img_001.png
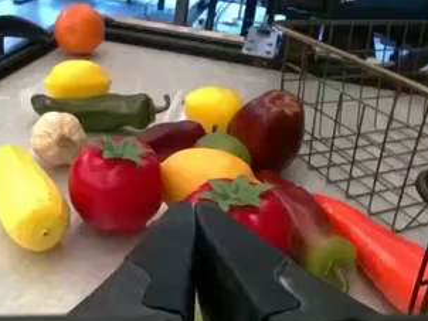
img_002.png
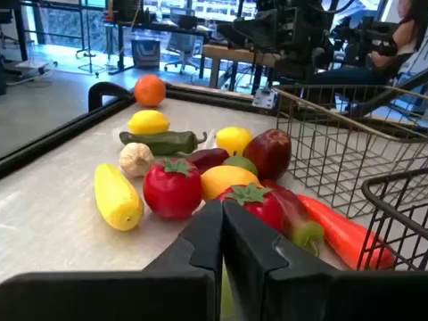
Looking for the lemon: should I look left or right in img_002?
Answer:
left
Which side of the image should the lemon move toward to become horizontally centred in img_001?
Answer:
right
